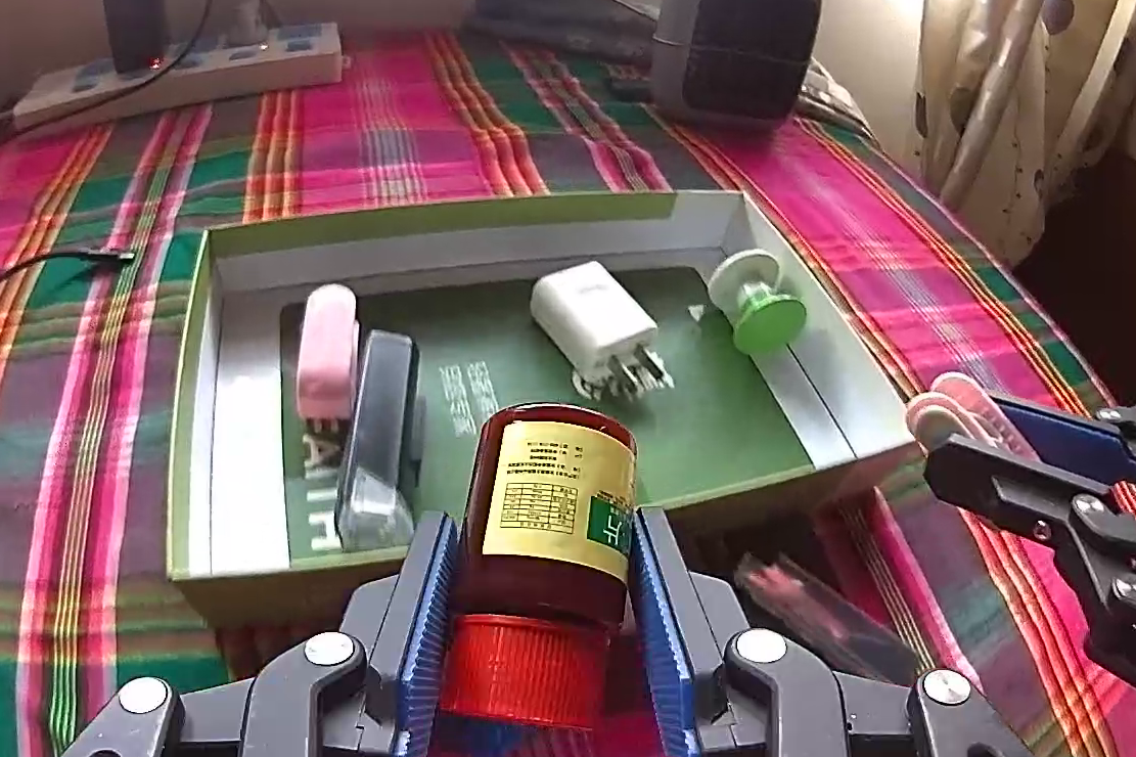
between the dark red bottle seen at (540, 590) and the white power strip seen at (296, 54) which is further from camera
The white power strip.
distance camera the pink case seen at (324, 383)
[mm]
Roughly 192 mm.
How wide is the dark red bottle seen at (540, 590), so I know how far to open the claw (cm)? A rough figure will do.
Roughly 3 cm.
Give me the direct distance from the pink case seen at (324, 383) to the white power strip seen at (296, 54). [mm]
Roughly 307 mm.
